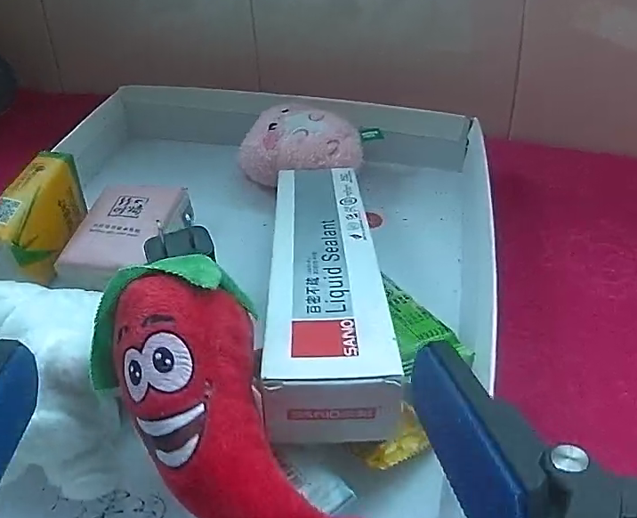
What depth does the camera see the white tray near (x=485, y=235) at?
Roughly 260 millimeters.
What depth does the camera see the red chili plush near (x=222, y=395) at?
Roughly 150 millimeters.
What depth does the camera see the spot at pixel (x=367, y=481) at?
Roughly 206 millimeters.
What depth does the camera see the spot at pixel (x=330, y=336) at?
Roughly 177 millimeters.
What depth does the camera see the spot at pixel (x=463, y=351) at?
Roughly 229 millimeters.
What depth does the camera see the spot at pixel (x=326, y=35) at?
Roughly 375 millimeters.
